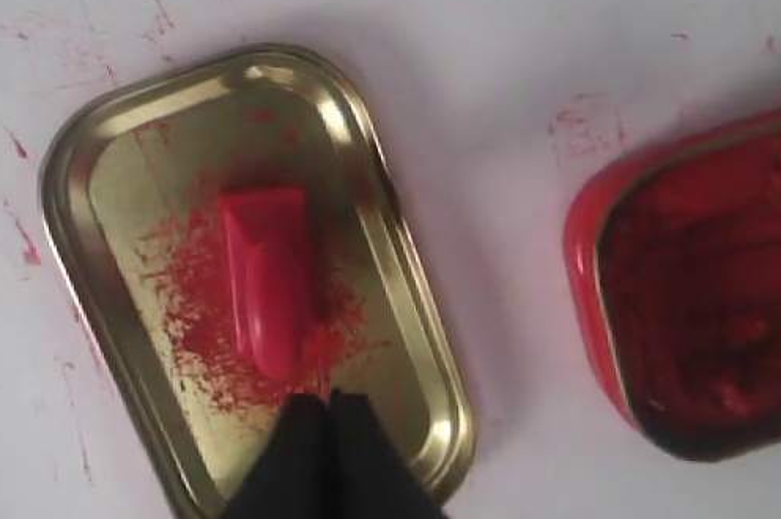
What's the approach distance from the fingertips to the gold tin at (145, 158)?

about 93 millimetres

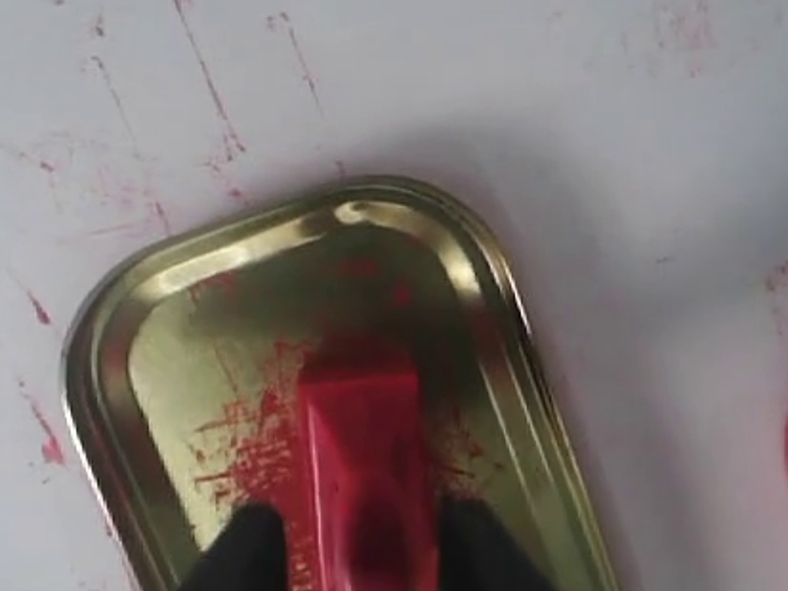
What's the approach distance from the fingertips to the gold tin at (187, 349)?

about 64 millimetres

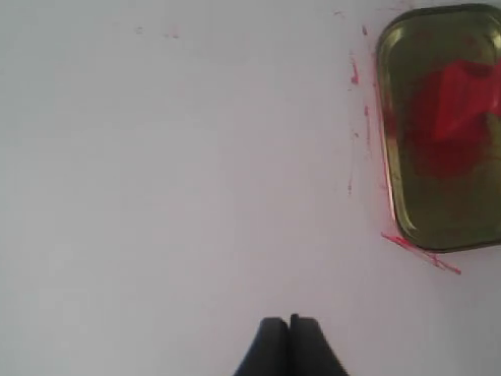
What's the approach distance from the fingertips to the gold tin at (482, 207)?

about 170 millimetres

